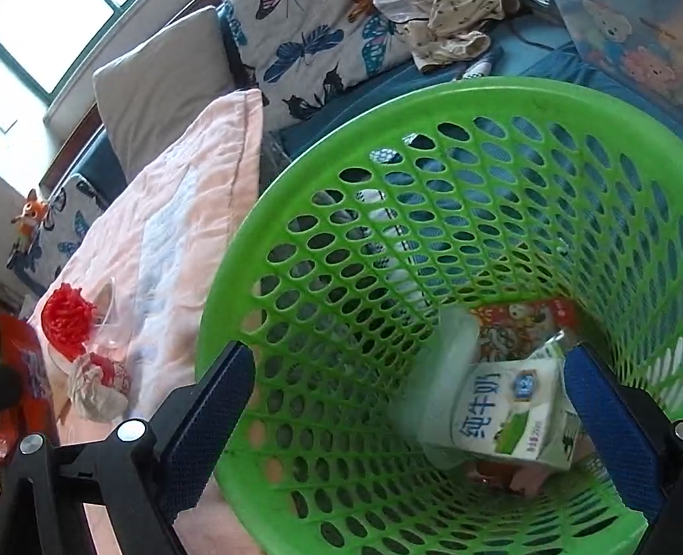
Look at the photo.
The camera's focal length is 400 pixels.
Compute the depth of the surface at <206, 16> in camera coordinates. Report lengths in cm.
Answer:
About 96.4 centimetres
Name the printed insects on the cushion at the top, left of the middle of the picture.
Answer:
Butterflies
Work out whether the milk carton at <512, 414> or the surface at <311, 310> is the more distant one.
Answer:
The surface at <311, 310>
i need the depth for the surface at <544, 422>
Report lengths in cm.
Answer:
About 20.4 centimetres
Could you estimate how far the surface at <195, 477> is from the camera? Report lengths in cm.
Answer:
About 8.2 centimetres
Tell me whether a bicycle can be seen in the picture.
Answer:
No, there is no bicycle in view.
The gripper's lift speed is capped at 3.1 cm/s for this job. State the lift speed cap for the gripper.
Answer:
3.1 cm/s
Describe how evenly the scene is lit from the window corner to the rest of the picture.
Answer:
The top-left corner is very bright, while the rest is dimmer.
